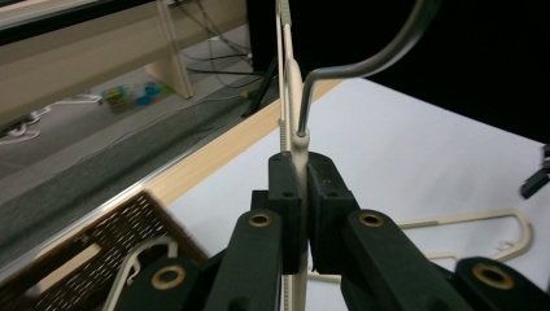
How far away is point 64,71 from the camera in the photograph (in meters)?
1.33

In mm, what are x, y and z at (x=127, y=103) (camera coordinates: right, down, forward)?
(-987, -353, 1875)

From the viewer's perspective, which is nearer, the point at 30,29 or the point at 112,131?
the point at 30,29

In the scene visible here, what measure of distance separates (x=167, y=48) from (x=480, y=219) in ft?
5.41

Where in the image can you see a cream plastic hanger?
[292, 71]

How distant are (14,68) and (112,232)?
4.346 feet

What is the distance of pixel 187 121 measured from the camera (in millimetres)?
1712

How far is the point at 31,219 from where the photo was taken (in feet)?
4.19

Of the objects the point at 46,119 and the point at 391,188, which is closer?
the point at 391,188

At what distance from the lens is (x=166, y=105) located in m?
1.83

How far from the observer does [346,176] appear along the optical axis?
52.1cm

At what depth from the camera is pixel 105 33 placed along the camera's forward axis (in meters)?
1.35

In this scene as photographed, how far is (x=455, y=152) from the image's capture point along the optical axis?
1.796 ft

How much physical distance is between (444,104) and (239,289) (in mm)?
1194

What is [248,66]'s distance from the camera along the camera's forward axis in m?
2.11

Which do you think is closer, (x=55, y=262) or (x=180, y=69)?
(x=55, y=262)

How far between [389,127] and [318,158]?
0.55 m

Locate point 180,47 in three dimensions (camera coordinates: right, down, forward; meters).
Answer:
(-0.551, -0.634, 1.637)
